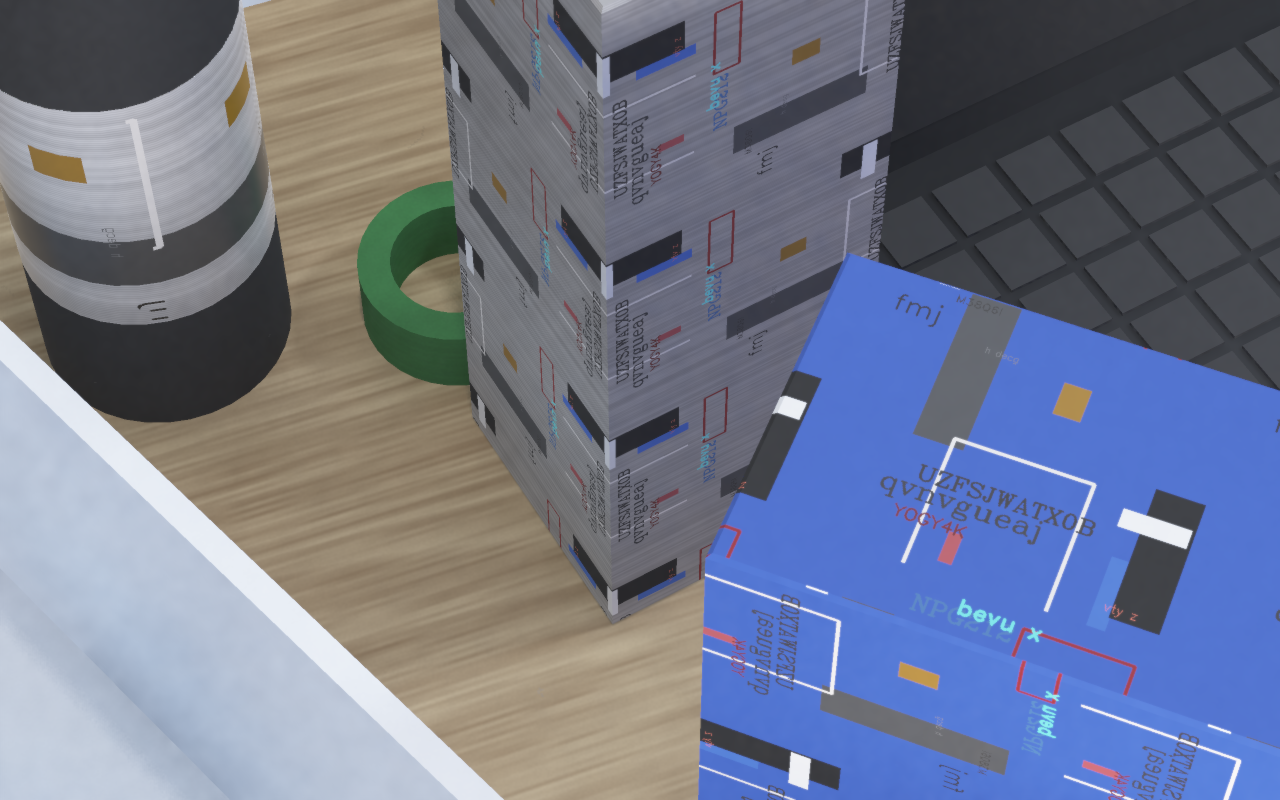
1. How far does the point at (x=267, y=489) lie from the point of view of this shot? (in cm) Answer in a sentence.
It's roughly 71.8 centimeters from the lens.
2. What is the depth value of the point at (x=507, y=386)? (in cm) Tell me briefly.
About 68.8 centimeters from the camera.
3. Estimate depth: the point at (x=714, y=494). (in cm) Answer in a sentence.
I'd say 67.6 centimeters.
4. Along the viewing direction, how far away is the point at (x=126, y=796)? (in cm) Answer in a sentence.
It's roughly 66.9 centimeters from the lens.
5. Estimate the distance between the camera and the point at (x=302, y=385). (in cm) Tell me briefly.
Maybe 73.5 centimeters.
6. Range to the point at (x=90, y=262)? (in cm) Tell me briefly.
Close to 67.8 centimeters.
